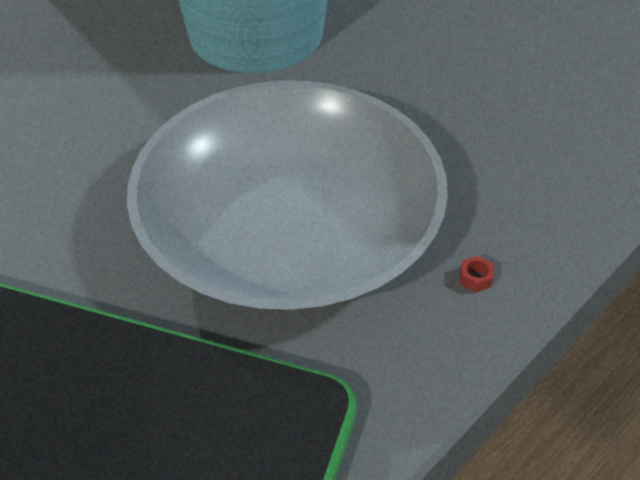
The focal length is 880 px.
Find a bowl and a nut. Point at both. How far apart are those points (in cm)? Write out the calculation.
Bowl: pixel (287, 195), depth ≈ 29.4 cm
Nut: pixel (479, 267), depth ≈ 27.6 cm
Offset in the image plane ≈ 6.5 cm
Depth offset = 29.4 - 27.6 = 1.8 cm
Distance = √(offset in the image plane² + depth offset²) = √(6.5² + 1.8²) = 6.7 cm
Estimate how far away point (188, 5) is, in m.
0.329
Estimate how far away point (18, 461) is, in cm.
22.6
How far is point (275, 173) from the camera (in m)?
0.301
